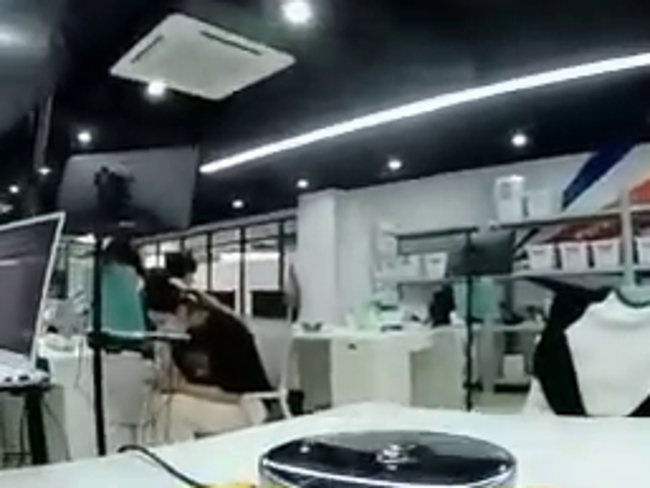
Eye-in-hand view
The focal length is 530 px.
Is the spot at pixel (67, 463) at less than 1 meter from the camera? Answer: yes
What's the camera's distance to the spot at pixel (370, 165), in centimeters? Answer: Around 585.0 centimeters.
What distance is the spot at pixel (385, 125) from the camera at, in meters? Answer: I'd say 5.376 meters.
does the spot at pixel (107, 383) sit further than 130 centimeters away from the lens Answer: yes
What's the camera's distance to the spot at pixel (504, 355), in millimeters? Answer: Its depth is about 4956 millimeters.
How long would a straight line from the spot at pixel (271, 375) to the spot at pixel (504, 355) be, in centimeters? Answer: Looks like 310.8 centimeters.
